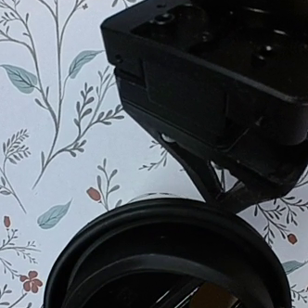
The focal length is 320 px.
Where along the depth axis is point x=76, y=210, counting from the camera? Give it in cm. 21.0 cm
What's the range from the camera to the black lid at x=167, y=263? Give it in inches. 3.2 in
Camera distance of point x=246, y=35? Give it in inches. 3.1 in
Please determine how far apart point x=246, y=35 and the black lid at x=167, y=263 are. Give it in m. 0.064 m
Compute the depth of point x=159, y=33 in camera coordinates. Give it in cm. 8.1 cm
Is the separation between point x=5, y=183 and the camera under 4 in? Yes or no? no
